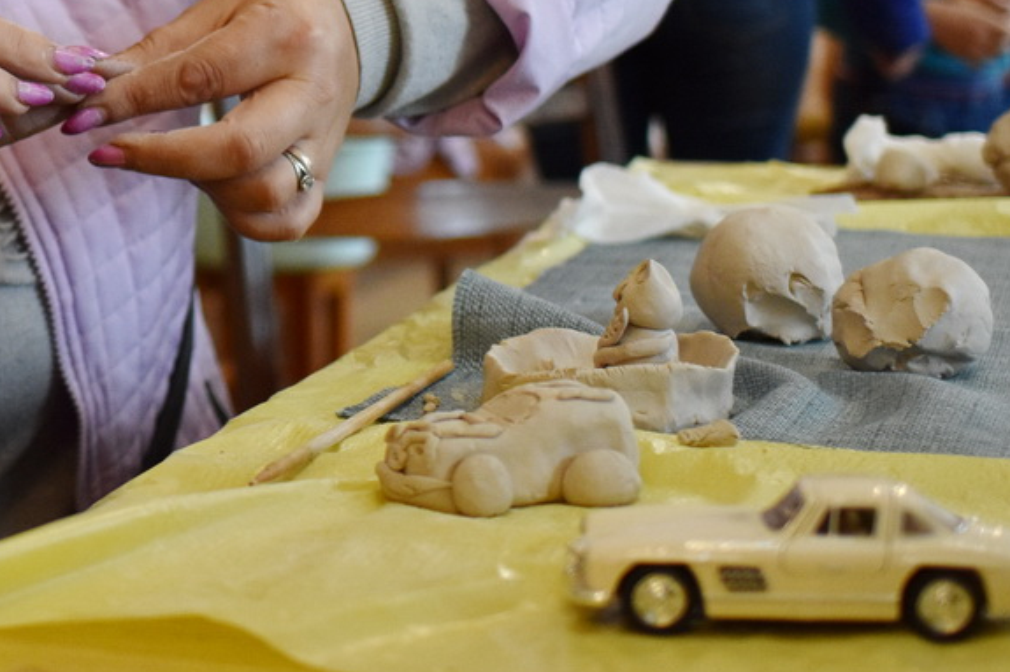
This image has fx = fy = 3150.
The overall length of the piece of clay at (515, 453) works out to 75 mm.
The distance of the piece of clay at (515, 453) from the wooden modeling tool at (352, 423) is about 91 mm.
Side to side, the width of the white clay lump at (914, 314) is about 51 mm.
